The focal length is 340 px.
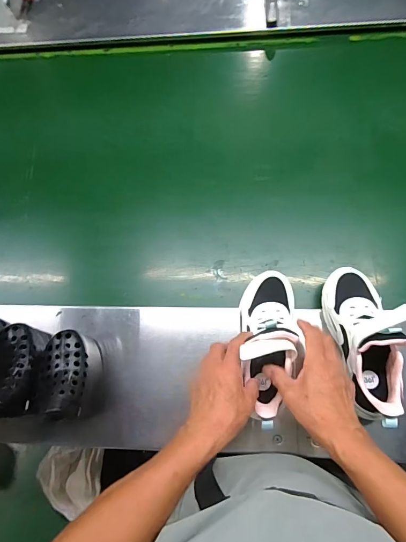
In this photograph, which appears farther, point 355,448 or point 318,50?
point 318,50

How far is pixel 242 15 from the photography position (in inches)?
27.72

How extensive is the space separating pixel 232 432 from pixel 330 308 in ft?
0.826

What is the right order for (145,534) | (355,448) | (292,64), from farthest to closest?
(292,64)
(355,448)
(145,534)

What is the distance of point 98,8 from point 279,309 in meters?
0.744

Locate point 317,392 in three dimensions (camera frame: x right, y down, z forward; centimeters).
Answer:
(13.8, 14.6, 40.0)

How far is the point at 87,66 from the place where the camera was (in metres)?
0.747

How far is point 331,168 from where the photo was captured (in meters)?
0.644

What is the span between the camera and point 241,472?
44.2cm

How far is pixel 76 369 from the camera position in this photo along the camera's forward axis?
0.495 m

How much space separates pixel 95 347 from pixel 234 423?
298 millimetres

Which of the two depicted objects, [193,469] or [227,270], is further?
[227,270]

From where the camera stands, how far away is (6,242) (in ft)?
2.286

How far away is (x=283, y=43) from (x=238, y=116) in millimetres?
184

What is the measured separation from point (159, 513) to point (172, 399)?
0.231 meters

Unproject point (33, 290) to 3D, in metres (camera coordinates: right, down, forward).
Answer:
(-0.322, 0.038, 0.660)

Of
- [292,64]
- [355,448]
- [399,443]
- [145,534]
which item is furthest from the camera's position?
[292,64]

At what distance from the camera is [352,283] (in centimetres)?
53.3

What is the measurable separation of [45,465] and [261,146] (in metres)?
1.184

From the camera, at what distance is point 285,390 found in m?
0.430

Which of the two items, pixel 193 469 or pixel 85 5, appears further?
pixel 85 5

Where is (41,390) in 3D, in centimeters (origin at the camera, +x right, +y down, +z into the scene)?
(-24.2, 18.0, 51.3)

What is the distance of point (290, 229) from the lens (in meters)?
0.632
